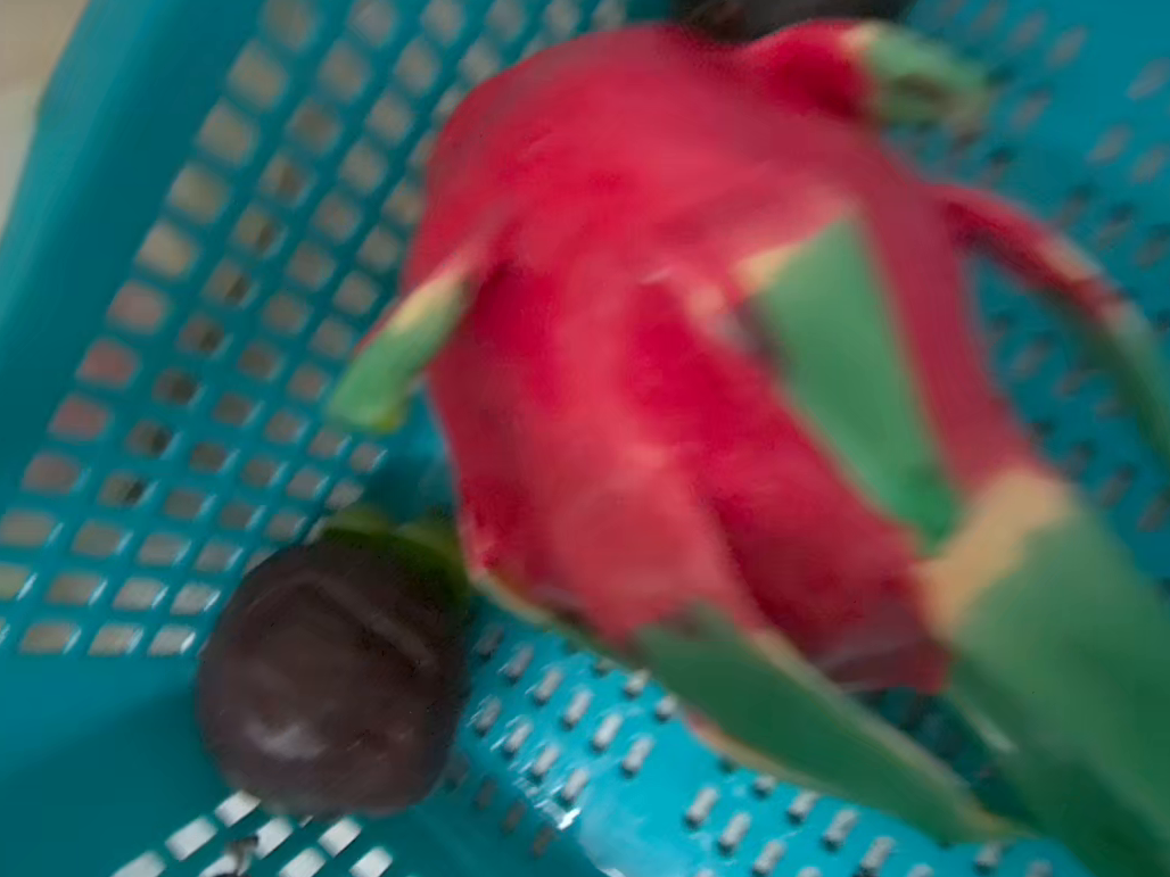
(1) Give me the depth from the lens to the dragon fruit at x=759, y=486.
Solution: 9cm from the camera.
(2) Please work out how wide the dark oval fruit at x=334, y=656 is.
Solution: Close to 6cm.
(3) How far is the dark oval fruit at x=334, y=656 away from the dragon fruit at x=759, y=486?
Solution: About 10cm, straight-line.
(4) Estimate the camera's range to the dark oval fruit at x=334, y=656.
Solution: The dark oval fruit at x=334, y=656 sits about 16cm away.
